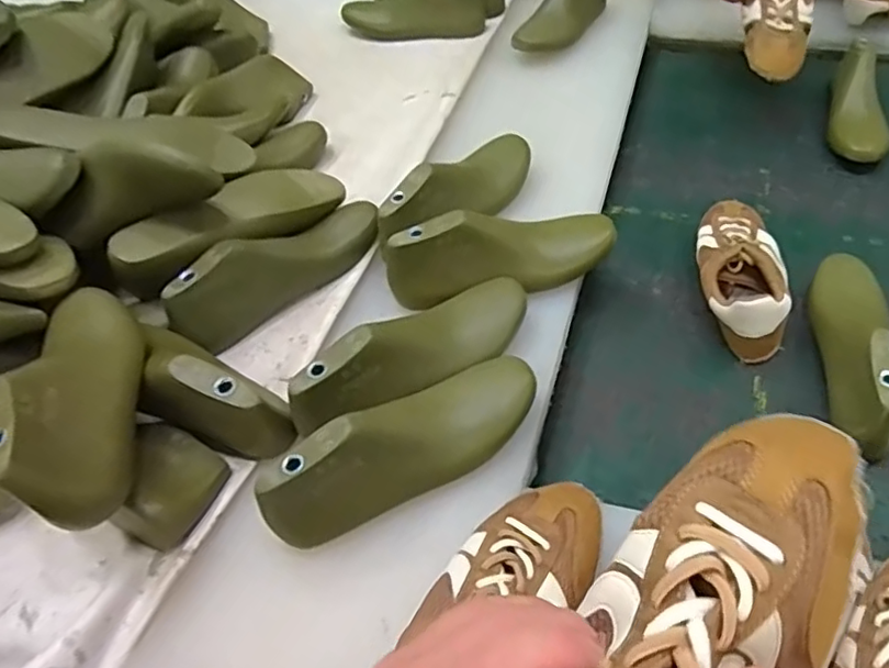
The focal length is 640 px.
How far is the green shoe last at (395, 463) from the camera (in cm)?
51.3
